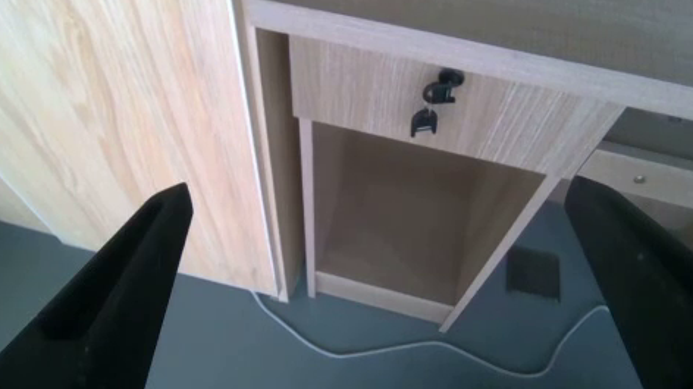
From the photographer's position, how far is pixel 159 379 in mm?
914

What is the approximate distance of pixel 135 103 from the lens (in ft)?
1.679

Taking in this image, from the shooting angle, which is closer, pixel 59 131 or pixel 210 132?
pixel 210 132

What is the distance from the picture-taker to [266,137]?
0.527 meters

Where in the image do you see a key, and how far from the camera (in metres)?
(436, 91), 0.418 metres

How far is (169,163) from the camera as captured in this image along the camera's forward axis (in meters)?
0.594

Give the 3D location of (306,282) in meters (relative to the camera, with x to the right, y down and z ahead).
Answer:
(-0.084, 0.194, 1.027)

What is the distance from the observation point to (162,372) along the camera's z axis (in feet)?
3.020

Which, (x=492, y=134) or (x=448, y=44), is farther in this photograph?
(x=492, y=134)

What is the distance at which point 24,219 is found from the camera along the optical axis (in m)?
0.943

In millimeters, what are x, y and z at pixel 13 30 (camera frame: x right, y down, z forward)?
(-325, -161, 464)

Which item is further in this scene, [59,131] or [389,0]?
[59,131]

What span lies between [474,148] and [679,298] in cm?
41.7

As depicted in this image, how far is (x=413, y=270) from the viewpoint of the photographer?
0.909 metres

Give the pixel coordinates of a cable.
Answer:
(422,344)

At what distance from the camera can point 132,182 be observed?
2.157 feet

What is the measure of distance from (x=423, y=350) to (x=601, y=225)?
0.913 metres

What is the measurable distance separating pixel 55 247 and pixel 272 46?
90.5 centimetres

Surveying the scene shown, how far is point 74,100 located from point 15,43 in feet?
0.254
